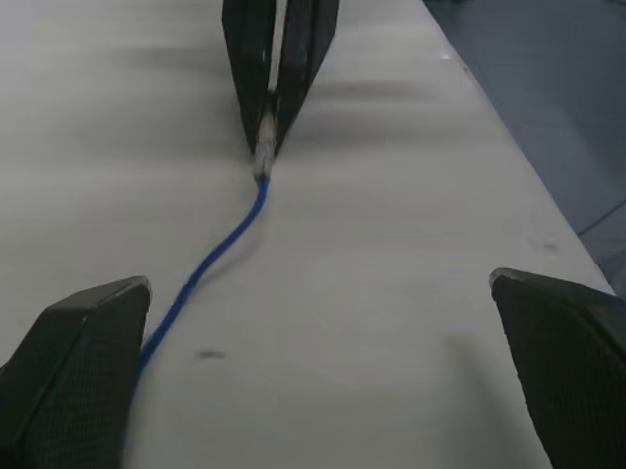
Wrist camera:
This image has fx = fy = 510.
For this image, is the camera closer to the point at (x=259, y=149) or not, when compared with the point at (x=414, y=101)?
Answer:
yes
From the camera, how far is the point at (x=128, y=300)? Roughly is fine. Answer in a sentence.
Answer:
The distance between the camera and the point at (x=128, y=300) comes out to 87 mm.
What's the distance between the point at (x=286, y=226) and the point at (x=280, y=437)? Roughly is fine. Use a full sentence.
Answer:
The point at (x=286, y=226) and the point at (x=280, y=437) are 59 mm apart.
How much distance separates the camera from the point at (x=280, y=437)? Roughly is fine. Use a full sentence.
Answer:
The range from the camera to the point at (x=280, y=437) is 101 mm.
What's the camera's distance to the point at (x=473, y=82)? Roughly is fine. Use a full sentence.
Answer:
The distance from the camera to the point at (x=473, y=82) is 210 mm.
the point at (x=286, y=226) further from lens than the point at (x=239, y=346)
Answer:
yes
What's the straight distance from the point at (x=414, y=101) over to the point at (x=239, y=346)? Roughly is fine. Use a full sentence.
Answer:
The direct distance between the point at (x=414, y=101) and the point at (x=239, y=346) works out to 125 mm.
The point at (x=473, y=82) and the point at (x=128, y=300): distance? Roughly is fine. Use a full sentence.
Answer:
The Euclidean distance from the point at (x=473, y=82) to the point at (x=128, y=300) measures 173 mm.
